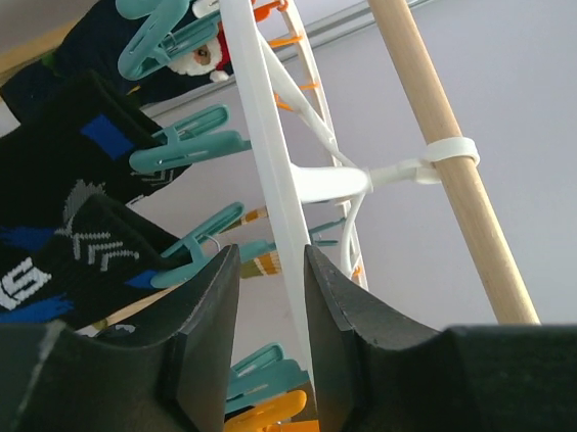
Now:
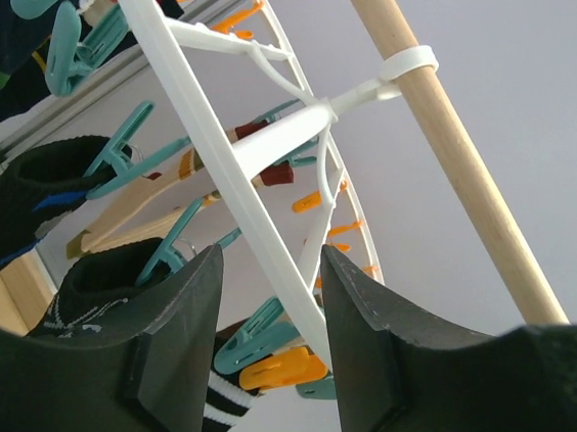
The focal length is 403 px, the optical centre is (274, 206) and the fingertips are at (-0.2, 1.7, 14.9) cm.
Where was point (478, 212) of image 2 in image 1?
[501, 301]
